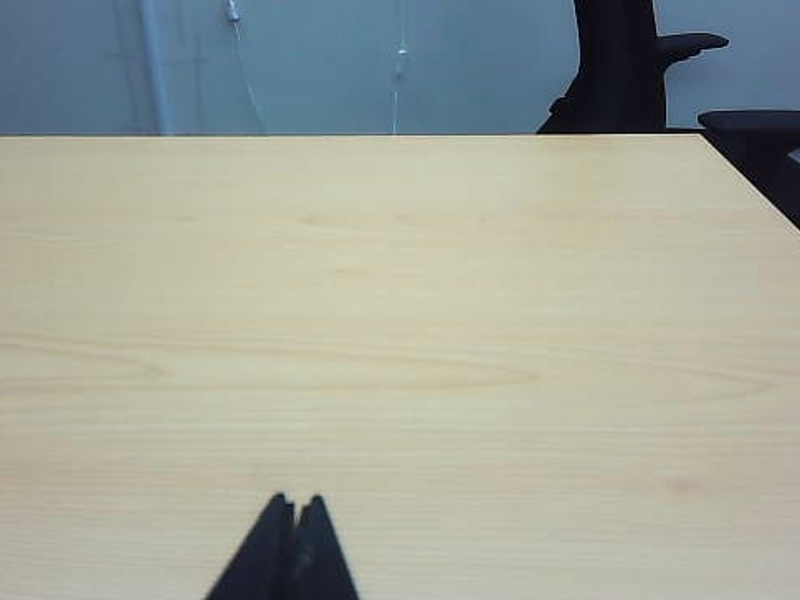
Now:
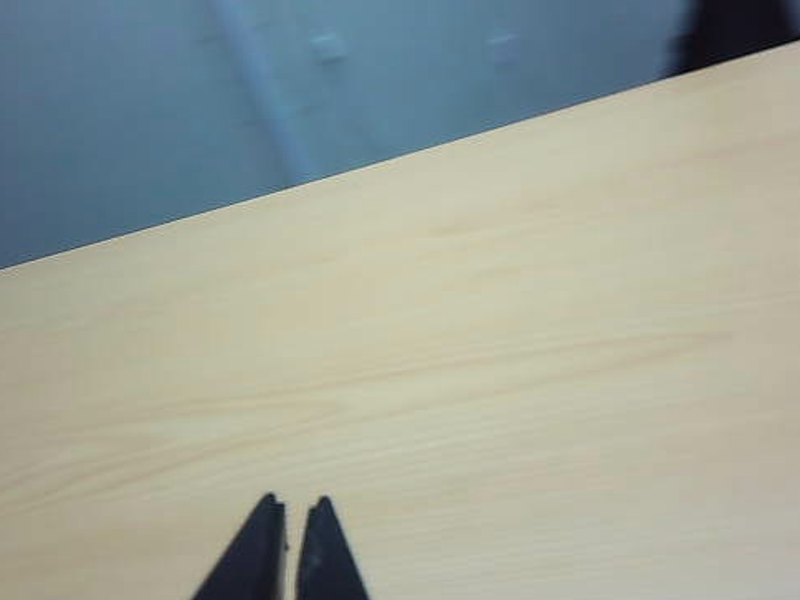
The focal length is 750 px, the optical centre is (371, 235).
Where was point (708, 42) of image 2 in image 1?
[585, 111]
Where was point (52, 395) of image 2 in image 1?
out of view
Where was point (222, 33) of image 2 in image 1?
out of view
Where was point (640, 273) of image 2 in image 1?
[484, 306]
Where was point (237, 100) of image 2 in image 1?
[124, 31]
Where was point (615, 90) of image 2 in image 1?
[494, 131]
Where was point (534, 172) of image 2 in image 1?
[409, 188]
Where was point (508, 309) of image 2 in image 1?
[355, 312]
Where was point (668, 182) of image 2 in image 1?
[527, 229]
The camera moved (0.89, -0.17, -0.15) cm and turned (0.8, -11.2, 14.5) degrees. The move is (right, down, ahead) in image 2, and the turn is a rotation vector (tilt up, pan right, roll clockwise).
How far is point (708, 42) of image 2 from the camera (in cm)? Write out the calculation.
In image 1: (585, 111)
Lens distortion: small
Corrected for the turn = (585, 111) rotated by (-0.8, 11.2, -14.5) degrees = (712, 40)
Disparity in x = 712 - 708 = 4 px, too small to triangulate
Depth by eye: about 132.8 cm
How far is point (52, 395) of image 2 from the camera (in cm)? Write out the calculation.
In image 1: out of view, so can't triangulate
Depth by eye: about 55.5 cm
